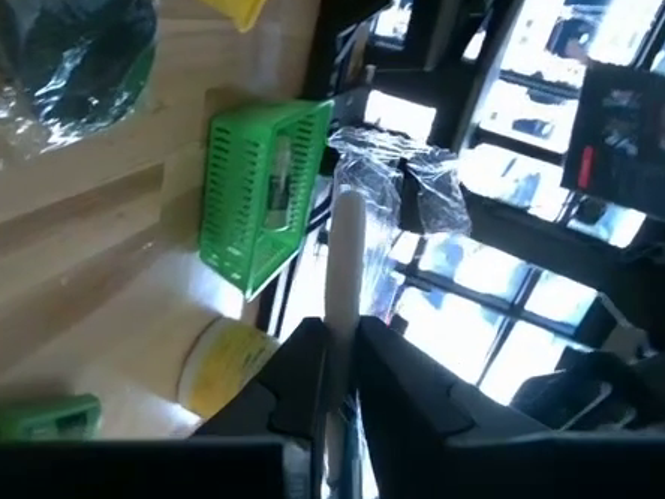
What's the range from the camera to pixel <593, 71>? A rough figure will do. Answer: 111 centimetres
What's the camera's distance to pixel <503, 336>? A rough figure will do. Answer: 365 centimetres
What's the camera depth reading for pixel <229, 200>? A rough figure will do. Answer: 36 centimetres
Which of pixel <481, 336> and pixel <120, 348> is at the front, depth-wise? Answer: pixel <120, 348>
Checking: how far is pixel <125, 367> from my camera right now? A rough figure will do. Answer: 36 centimetres
In this photo, does pixel <166, 188> lie less than 70 centimetres from the point the shot was taken from? True or false? Answer: true
